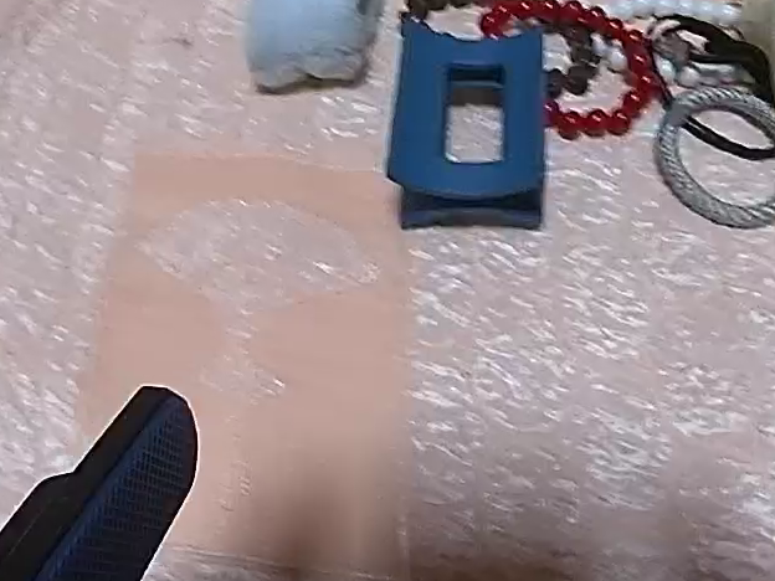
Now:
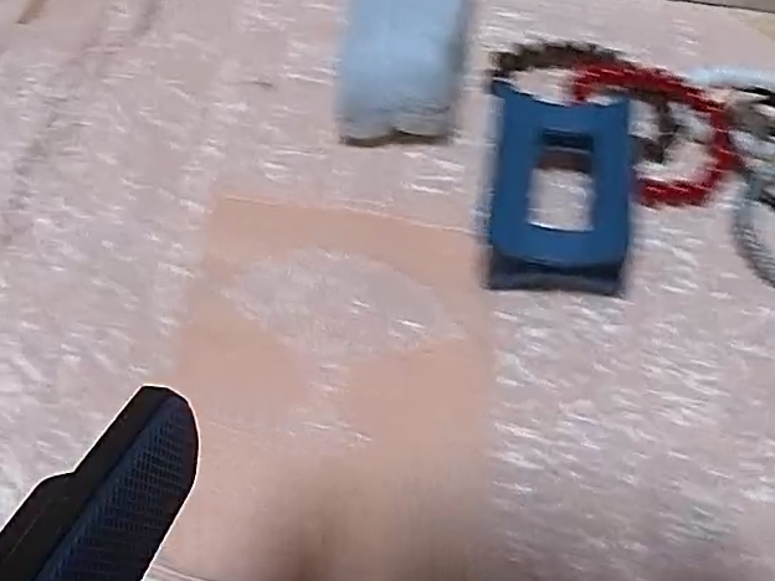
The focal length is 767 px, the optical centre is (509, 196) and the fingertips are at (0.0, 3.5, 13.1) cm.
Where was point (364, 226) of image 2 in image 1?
[281, 173]
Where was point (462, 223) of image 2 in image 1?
[377, 164]
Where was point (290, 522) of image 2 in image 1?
[214, 474]
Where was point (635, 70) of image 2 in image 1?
[552, 3]
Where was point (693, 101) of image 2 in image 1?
[613, 31]
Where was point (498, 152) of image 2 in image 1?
[411, 91]
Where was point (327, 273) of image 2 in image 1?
[244, 222]
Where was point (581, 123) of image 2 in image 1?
[492, 56]
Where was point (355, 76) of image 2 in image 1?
[265, 24]
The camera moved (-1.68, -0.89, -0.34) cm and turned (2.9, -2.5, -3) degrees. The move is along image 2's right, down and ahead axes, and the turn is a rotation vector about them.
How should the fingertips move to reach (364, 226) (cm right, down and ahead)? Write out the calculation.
In image 1: (281, 173)
Lens distortion: too large to triangulate
Estimated depth ≈ 25.9 cm
Right of the camera = (x − centre x) × depth / focal length = (364 − 509) × 25.9 / 767 = -4.9 cm
Down from the camera = (y − centre y) × depth / focal length = (226 − 196) × 25.9 / 767 = 1.0 cm
From the fingertips = (right, down, depth) − fingertips = (-4.9, 1.0, 25.9) − (0.0, 3.5, 13.1) = (-4.9, -2.5, 12.8) cm
Would closing now pinch that exact spot? no
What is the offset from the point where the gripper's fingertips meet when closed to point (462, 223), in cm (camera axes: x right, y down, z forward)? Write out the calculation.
In image 1: (377, 164)
Lens distortion: small
With the camera's turn undone = (377, 164) rotated by (-2.9, 2.5, 3) degrees = (412, 197)
Disparity in x = 412 − 462 = -50 px
Pixels from centre = 412 − 509 = -97 px
Depth = (focal length × move right − pixels from centre × move ahead) / disparity = (767 × (-1.68) − (-97) × (-0.34)) / (-50) = (-1288.56 − 32.98) / (-50) = -1321.54 / (-50) = 26.4 cm
Right of the camera = (x − centre x) × depth / focal length = (462 − 509) × 26.4 / 767 = -1.6 cm
Down from the camera = (y − centre y) × depth / focal length = (223 − 196) × 26.4 / 767 = 0.9 cm
From the fingertips = (right, down, depth) − fingertips = (-1.6, 0.9, 26.4) − (0.0, 3.5, 13.1) = (-1.6, -2.6, 13.3) cm
Would closing now pinch that exact spot? no
